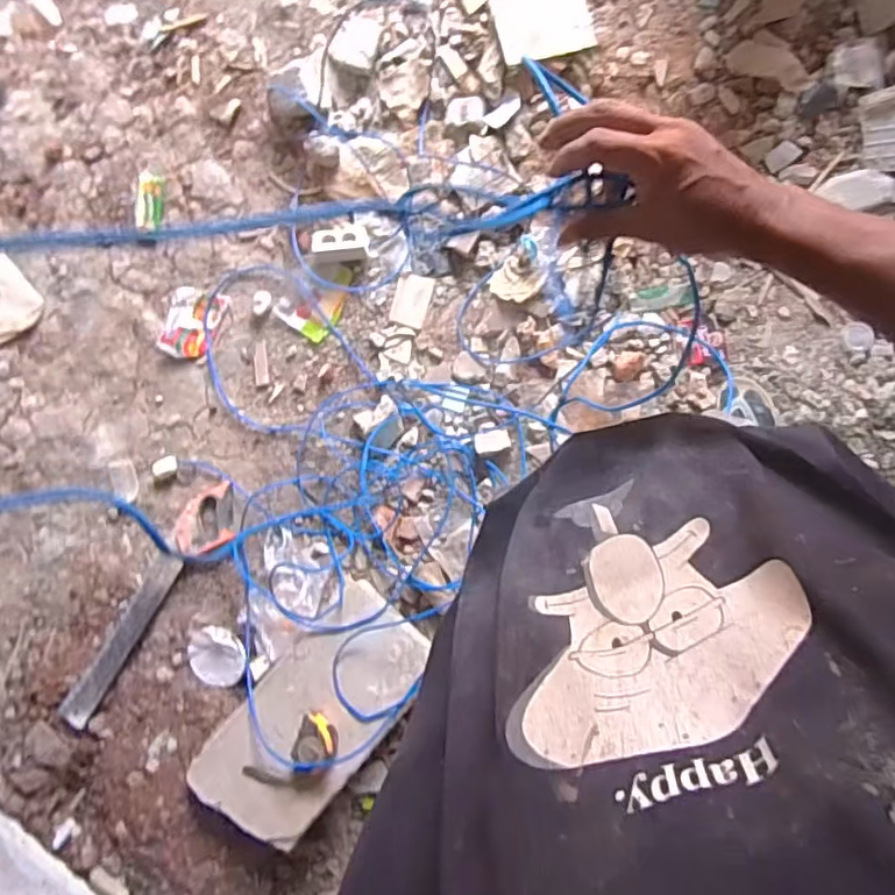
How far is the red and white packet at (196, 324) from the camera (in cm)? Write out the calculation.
Edges: (202, 290), (179, 361)
Physical size ≈ 16.4 cm
Apparent size = √((202 − 179)² + (361 − 290)²) = 75 px
Focal length ≈ 680 px
Distance = focal length × physical size / apparent size = 680 × 16.4 / 75 = 148.7 cm
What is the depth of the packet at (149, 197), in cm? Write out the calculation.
Edges: (148, 171), (148, 230)
Physical size ≈ 13.2 cm
Apparent size = 230 − 171 = 59 px
Distance = focal length × physical size / apparent size = 680 × 13.2 / 59 = 152.1 cm
